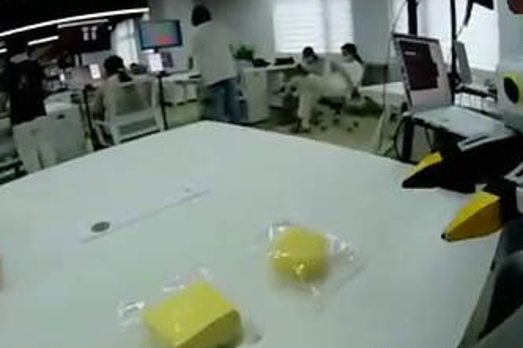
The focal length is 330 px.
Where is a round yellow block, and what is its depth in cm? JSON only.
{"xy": [300, 251], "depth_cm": 43.7}
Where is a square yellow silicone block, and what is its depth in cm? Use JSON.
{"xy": [194, 325], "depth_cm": 33.2}
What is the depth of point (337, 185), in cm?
70.2
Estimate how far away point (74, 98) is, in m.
3.283
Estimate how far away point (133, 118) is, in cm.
289.8
